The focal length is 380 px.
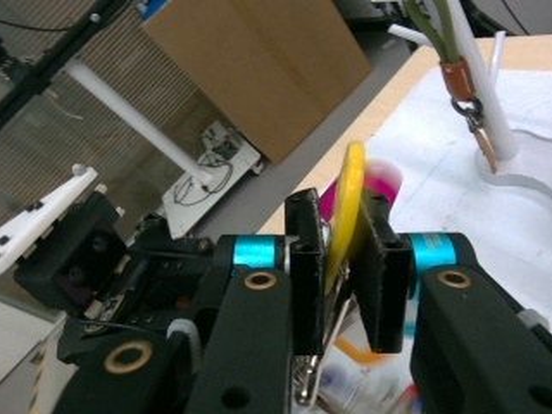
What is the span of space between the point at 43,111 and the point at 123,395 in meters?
2.524

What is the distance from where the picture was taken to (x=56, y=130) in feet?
7.250

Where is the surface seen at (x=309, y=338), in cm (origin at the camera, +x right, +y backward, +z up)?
(0.8, -8.6, -3.0)

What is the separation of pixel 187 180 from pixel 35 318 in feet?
4.452

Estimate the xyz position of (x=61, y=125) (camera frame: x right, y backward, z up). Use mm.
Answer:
(-1233, -2210, 472)

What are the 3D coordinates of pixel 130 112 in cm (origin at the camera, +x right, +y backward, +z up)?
(-68.1, -179.0, 44.1)

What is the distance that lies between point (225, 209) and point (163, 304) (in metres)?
1.871

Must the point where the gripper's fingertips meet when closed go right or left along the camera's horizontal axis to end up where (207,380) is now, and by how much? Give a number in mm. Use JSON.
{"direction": "left", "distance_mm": 23}

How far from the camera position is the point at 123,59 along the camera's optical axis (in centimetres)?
223.8

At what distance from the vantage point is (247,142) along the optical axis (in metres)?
2.144

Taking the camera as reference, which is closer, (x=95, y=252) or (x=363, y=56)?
(x=95, y=252)

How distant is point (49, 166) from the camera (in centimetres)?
226.9

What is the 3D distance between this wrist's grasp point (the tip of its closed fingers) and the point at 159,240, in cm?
13.3

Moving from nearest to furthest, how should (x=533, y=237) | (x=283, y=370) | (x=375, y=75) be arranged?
(x=283, y=370) → (x=533, y=237) → (x=375, y=75)

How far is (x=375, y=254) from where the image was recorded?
8.0cm

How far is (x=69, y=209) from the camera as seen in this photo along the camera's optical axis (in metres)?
0.195

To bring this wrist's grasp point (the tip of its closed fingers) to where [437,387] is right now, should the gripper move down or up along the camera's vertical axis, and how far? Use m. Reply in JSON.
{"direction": "down", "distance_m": 0.025}

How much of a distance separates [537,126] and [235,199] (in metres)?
1.769

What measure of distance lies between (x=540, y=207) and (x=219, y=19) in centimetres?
161.2

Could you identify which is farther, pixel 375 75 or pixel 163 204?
pixel 163 204

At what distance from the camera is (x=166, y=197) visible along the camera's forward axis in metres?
2.429

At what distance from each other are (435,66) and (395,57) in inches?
59.09

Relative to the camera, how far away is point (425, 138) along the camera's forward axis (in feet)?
1.462

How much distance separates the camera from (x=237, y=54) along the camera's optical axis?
1703 mm

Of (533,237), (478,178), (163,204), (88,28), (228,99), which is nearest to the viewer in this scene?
(533,237)

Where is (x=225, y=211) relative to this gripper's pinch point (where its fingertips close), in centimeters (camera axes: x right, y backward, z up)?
(-28.7, -193.8, -1.7)

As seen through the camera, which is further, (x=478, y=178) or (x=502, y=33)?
(x=478, y=178)
